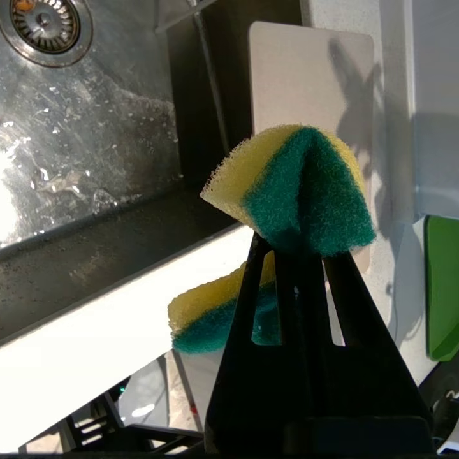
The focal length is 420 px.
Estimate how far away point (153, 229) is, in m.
0.55
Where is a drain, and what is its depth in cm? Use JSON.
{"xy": [45, 26], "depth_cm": 52.4}
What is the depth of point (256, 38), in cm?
46.1
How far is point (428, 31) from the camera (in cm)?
59.7
